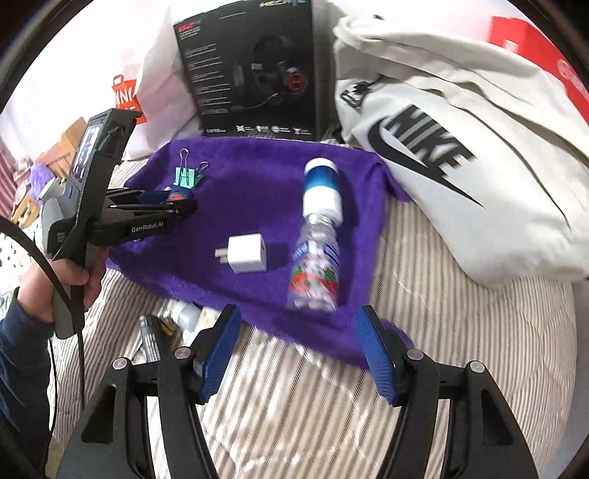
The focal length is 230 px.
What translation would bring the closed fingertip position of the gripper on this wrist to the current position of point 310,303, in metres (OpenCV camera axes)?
(0.007, 0.000, 0.025)

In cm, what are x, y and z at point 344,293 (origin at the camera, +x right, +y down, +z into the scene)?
(3.5, 3.3, 17.1)

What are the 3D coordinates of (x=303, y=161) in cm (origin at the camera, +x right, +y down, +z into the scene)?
(0.6, -10.8, 26.0)

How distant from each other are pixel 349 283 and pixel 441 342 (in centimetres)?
10.2

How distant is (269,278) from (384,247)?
0.114 metres

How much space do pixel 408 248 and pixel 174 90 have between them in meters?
0.405

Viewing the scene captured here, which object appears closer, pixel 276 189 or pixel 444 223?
pixel 444 223

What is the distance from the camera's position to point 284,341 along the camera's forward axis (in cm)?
17.1

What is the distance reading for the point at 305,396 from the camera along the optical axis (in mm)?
147

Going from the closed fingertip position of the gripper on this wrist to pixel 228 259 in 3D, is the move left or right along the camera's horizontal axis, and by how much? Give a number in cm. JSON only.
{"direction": "left", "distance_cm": 6.0}

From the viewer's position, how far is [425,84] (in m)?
0.154

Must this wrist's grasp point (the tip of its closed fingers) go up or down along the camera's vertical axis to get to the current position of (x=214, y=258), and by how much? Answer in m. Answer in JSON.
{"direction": "up", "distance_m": 0.029}

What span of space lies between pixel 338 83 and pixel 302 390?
34.4cm

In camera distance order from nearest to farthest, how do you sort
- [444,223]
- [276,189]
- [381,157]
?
[444,223] < [381,157] < [276,189]

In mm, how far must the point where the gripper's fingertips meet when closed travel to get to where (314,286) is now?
26

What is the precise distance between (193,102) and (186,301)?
334 millimetres

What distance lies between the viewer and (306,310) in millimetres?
161

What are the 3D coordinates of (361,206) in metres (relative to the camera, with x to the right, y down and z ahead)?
(0.065, -0.046, 0.226)

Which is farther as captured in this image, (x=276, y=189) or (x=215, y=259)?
(x=276, y=189)

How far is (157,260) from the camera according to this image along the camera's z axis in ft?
0.703

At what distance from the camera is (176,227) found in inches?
9.36

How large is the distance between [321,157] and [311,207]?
3.56 inches

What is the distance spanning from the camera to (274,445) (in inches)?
4.90

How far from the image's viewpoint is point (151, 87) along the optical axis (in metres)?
0.221

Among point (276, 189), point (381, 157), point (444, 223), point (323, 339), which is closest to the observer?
point (323, 339)

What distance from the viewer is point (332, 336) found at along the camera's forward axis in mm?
135

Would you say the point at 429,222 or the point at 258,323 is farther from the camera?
the point at 429,222
